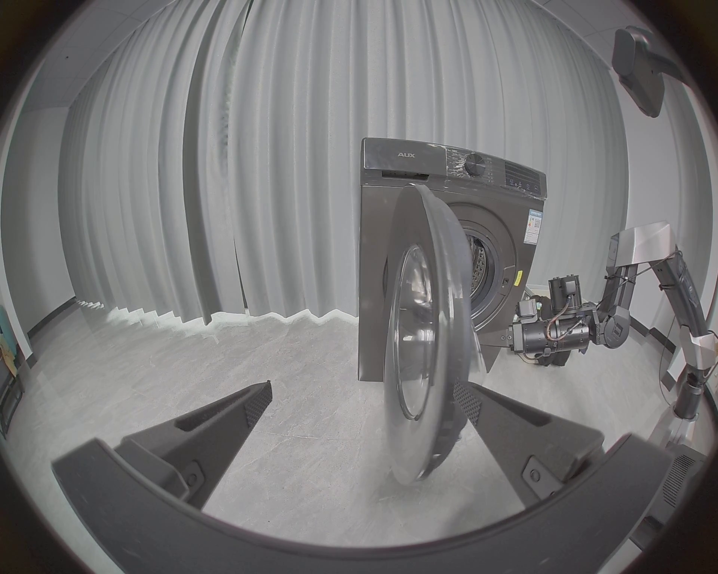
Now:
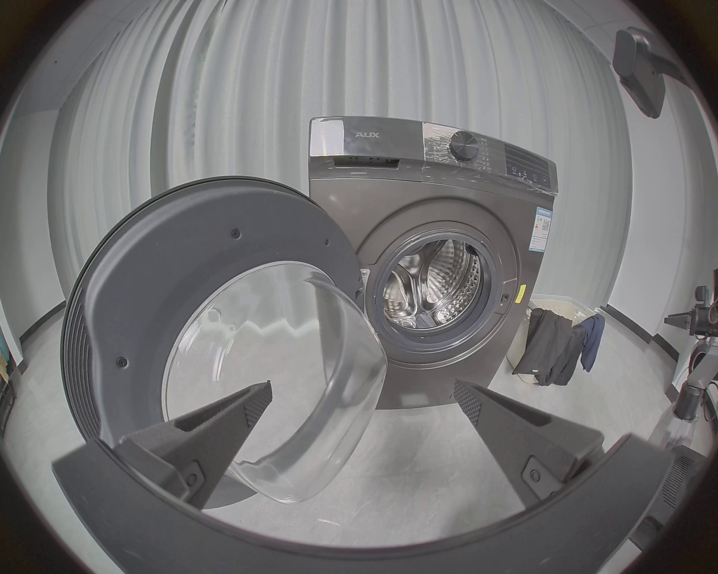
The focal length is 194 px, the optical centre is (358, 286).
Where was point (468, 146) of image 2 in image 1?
[477, 165]
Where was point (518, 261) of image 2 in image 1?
[515, 251]
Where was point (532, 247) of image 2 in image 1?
[526, 240]
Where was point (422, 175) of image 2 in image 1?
[444, 186]
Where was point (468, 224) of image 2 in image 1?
[476, 223]
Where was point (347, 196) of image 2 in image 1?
[390, 200]
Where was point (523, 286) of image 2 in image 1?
[520, 271]
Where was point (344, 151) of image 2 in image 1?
[390, 167]
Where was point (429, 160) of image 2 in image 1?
[449, 175]
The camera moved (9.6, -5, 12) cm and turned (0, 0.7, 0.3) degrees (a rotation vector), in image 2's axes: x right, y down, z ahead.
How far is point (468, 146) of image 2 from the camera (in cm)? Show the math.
In image 1: (477, 165)
Lens distortion: too large to triangulate
Depth ≈ 28.9 cm
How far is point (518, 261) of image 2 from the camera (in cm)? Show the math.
In image 1: (515, 251)
Lens distortion: too large to triangulate
Depth ≈ 40.2 cm
